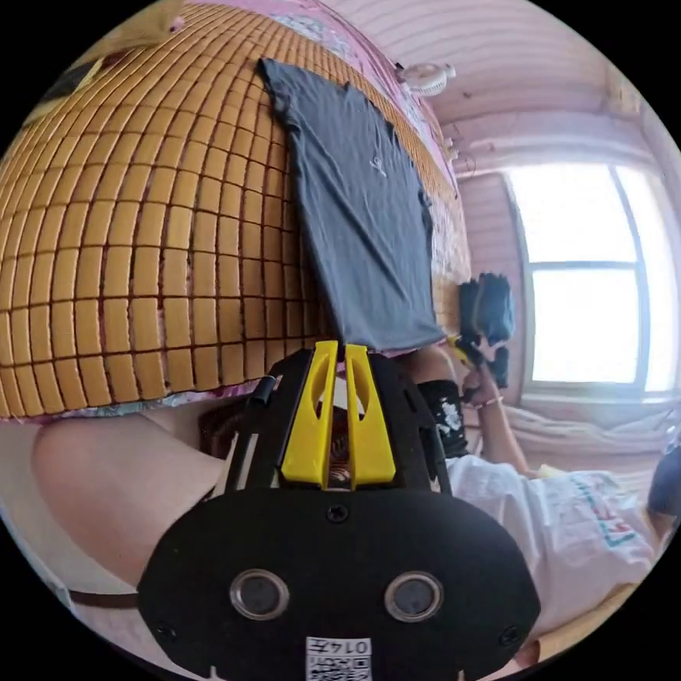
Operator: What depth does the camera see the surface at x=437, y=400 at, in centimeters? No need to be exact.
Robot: About 44 centimeters.
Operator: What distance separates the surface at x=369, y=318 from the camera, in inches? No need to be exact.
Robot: About 13 inches.
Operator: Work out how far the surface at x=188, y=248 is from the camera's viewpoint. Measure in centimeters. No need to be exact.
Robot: About 15 centimeters.
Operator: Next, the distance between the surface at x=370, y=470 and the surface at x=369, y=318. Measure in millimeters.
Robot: About 277 millimeters.
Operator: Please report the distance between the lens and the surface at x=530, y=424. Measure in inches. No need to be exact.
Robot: About 47 inches.
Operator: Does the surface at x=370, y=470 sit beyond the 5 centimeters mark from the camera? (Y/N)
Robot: Y.
